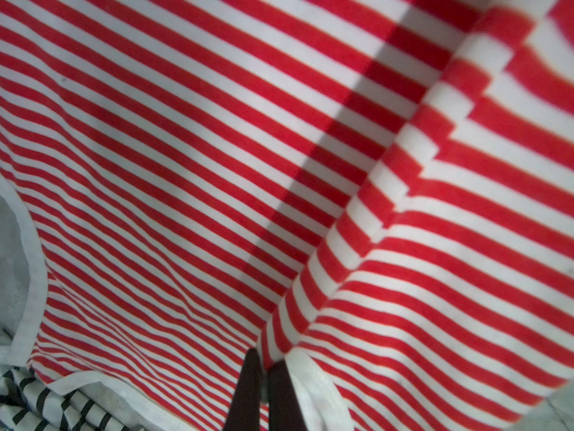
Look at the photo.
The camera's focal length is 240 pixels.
the spot at pixel column 506, row 225 camera range: 8cm
the spot at pixel column 100, row 67 vs the spot at pixel column 323, row 397 nearer camera: the spot at pixel column 100, row 67
viewer distance to the spot at pixel column 331, row 236: 10cm
measured depth of the spot at pixel column 187, row 76: 8cm
the spot at pixel column 480, row 322 z-depth: 9cm
the spot at pixel column 183, row 334 depth from viewpoint: 14cm
estimated 3D distance, the spot at pixel column 480, row 322 to the spot at pixel column 100, row 67: 17cm
dist the spot at pixel column 506, row 225 to the spot at pixel column 187, row 76: 11cm
